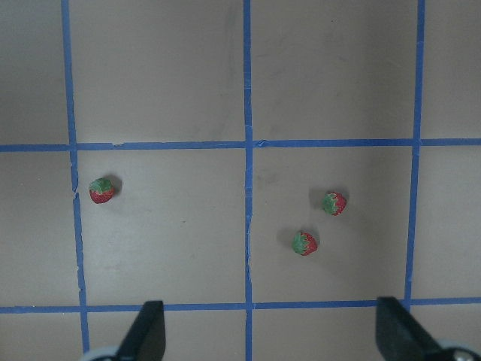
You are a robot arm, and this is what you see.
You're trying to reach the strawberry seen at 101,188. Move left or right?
Left

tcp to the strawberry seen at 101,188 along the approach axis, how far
Approximately 30.4 centimeters

